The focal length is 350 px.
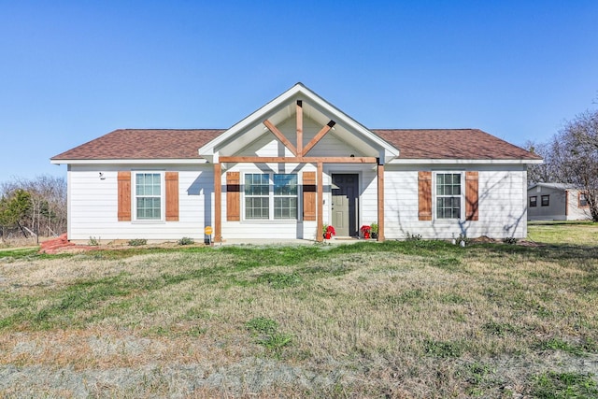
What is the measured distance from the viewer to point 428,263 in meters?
7.69

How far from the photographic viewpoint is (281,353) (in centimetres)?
317

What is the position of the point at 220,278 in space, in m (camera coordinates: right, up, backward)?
(-1.42, -1.43, -6.28)

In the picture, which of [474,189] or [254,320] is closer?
[254,320]

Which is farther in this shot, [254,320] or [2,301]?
[2,301]

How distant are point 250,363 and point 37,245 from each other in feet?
48.1

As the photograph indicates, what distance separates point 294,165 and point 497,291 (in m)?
8.01

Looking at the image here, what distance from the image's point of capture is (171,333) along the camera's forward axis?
3711mm

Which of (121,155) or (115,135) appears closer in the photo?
(121,155)

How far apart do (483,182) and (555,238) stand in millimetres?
4151

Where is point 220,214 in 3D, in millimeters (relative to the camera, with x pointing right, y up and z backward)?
(-2395, -454, -10578)

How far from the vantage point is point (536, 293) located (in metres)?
5.05

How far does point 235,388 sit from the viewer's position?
8.49ft

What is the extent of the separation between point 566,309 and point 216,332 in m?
4.22

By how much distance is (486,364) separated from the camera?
292 centimetres

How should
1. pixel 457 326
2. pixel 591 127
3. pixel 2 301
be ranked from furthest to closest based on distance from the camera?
pixel 591 127
pixel 2 301
pixel 457 326

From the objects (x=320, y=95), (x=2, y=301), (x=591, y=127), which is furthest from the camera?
(x=591, y=127)

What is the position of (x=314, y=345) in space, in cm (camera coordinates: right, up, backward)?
(15, -138, -330)

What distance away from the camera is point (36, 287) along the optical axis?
5.89 metres

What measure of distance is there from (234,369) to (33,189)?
26476mm

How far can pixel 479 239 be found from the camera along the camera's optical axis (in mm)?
11875

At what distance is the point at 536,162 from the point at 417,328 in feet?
36.1

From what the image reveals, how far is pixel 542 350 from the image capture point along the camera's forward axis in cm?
318
